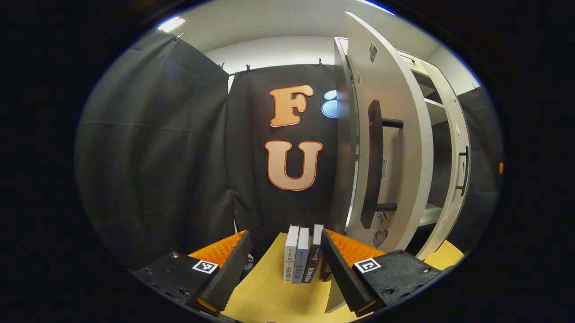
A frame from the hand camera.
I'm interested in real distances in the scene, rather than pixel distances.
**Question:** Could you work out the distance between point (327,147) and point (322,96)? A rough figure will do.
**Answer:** 337 millimetres.

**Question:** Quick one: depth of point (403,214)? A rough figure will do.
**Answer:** 92 millimetres.

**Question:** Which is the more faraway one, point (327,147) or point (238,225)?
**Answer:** Point (238,225).

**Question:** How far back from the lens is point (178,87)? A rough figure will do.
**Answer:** 442 millimetres.

